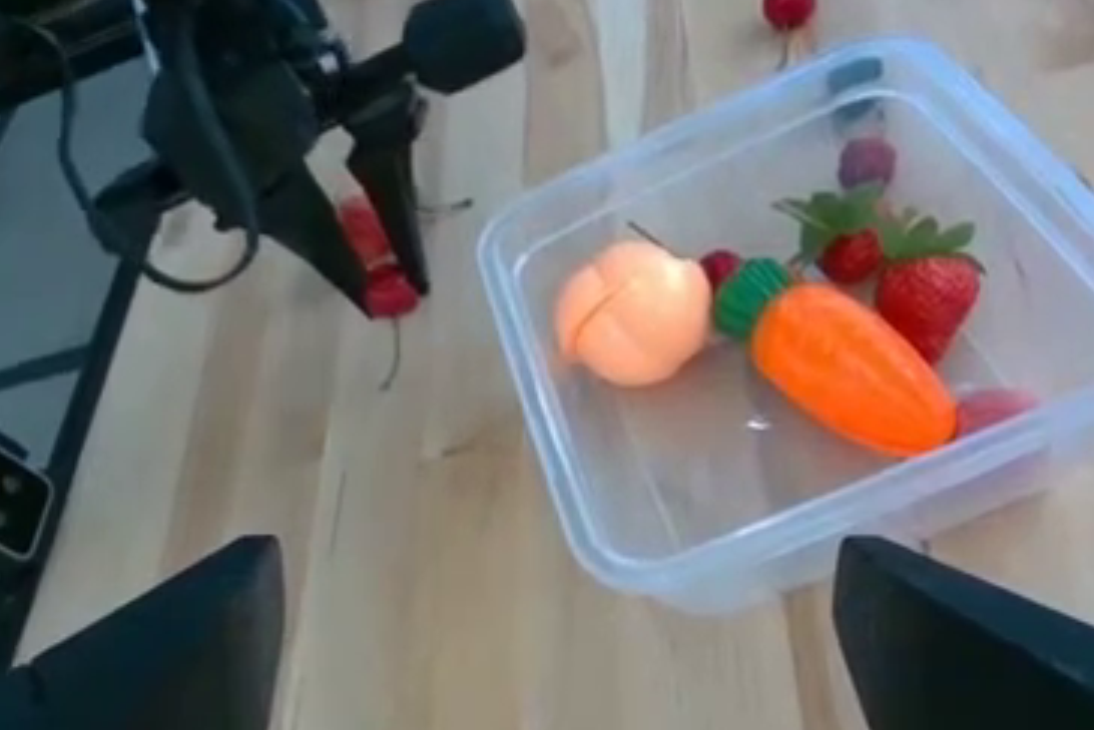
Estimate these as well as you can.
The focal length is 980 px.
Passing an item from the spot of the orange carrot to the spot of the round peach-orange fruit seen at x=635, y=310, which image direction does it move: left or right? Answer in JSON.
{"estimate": "left"}

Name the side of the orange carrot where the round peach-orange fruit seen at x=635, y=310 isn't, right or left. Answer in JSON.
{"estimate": "right"}

